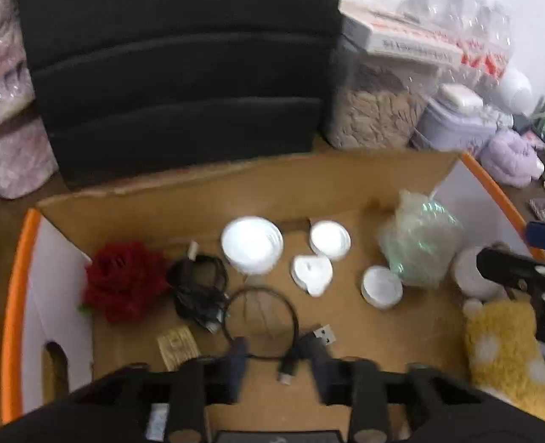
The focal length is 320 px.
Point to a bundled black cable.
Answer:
[197, 286]

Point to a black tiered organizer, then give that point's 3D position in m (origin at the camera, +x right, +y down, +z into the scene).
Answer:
(181, 69), at (-0.073, -0.126, 0.228)

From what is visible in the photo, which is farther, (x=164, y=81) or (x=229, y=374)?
(x=164, y=81)

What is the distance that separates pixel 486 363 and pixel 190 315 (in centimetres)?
18.8

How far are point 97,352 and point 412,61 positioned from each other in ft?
1.077

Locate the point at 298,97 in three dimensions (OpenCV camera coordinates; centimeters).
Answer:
(2.3, -11.3, 27.1)

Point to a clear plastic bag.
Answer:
[418, 240]

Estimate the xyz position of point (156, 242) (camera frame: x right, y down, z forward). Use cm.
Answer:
(-8.1, 1.3, 21.1)

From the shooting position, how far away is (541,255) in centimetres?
16.4

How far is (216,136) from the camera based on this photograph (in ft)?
0.927

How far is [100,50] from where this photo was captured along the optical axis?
19.5cm

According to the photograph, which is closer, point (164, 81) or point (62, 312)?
point (62, 312)

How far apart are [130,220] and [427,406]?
19.2 centimetres

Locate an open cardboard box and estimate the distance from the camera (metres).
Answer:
(143, 205), 0.188 metres

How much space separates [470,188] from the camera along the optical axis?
0.749ft

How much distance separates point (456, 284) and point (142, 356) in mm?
234

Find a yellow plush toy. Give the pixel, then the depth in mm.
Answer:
(508, 359), 136 mm

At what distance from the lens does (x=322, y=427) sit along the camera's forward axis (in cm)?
15.1

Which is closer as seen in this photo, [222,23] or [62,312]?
[62,312]

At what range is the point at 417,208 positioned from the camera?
0.627 ft

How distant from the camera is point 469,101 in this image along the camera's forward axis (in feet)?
0.975

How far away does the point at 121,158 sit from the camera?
0.270 meters

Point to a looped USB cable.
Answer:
(265, 324)
